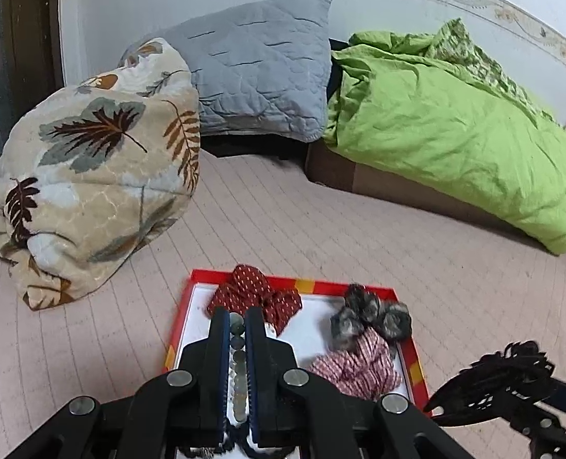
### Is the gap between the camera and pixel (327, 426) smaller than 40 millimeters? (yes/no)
No

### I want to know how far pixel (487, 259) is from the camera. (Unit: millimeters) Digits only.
545

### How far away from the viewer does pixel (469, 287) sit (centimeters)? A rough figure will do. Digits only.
47

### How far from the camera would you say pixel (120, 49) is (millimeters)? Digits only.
823

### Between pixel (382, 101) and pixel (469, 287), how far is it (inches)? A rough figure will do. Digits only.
14

